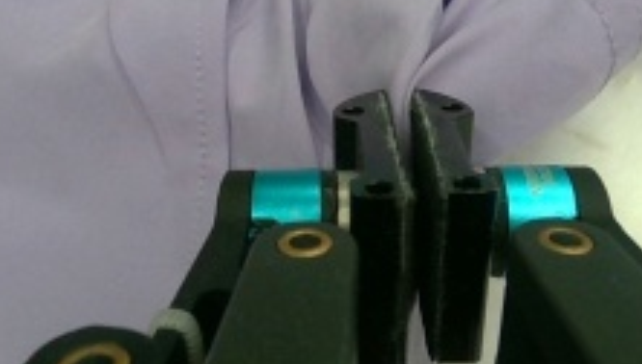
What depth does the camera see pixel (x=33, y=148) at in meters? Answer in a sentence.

The photo places pixel (x=33, y=148) at a depth of 0.136 meters.

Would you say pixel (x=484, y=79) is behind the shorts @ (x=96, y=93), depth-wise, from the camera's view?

No

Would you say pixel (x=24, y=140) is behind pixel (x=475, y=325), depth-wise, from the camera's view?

Yes

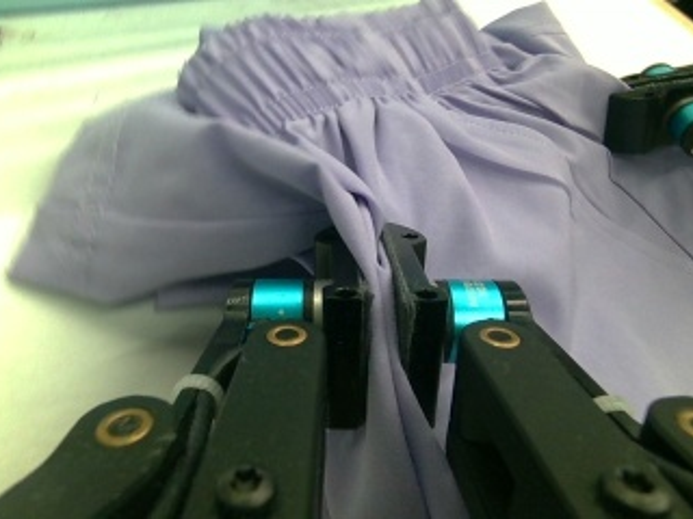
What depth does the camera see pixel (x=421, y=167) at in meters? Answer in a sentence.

The photo places pixel (x=421, y=167) at a depth of 0.134 meters.

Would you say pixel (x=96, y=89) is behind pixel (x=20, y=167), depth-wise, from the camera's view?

Yes

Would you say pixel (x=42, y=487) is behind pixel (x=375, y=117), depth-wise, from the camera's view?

No

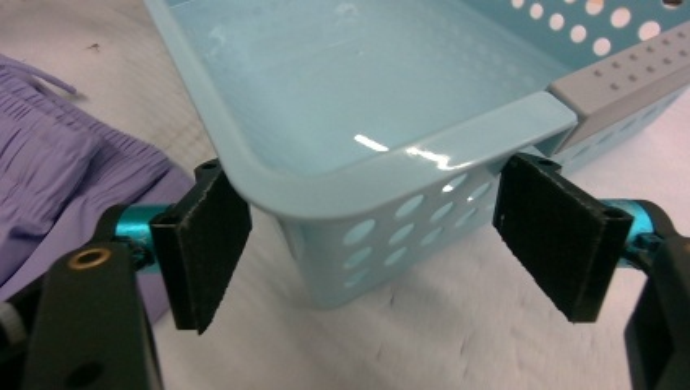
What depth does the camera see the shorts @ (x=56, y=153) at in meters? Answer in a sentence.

The photo places the shorts @ (x=56, y=153) at a depth of 0.135 meters.

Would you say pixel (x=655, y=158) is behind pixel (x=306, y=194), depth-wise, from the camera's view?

Yes

